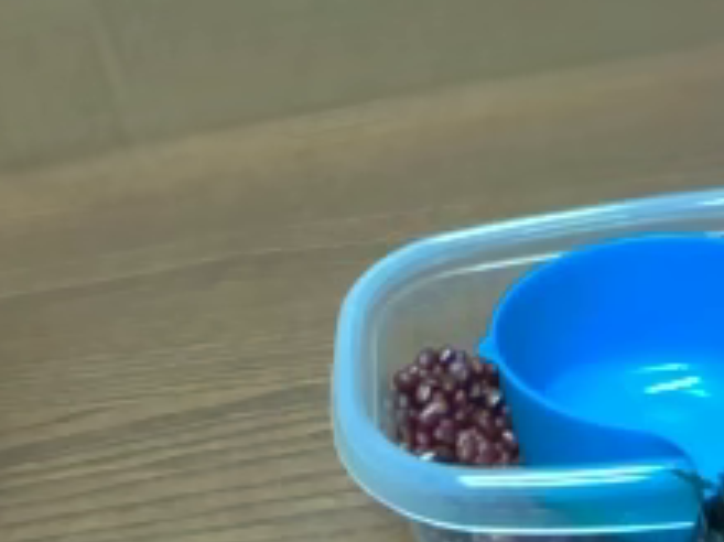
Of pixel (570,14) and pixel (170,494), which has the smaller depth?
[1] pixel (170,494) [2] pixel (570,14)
[1] pixel (170,494)
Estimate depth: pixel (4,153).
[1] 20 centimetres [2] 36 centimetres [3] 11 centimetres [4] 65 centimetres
[4] 65 centimetres
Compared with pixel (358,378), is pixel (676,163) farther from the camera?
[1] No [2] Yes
[2] Yes
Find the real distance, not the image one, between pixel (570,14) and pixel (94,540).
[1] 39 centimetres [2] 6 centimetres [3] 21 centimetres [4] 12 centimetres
[1] 39 centimetres
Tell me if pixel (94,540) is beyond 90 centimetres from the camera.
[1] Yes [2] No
[2] No
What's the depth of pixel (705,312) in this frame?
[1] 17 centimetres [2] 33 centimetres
[2] 33 centimetres
